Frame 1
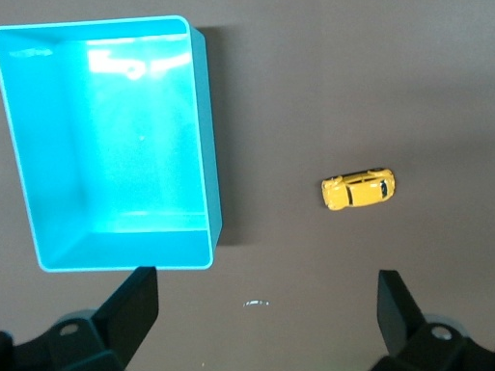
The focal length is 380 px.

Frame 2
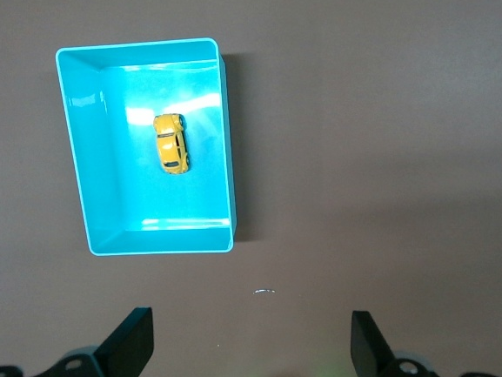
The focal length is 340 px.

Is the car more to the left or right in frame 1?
right
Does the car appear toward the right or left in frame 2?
left
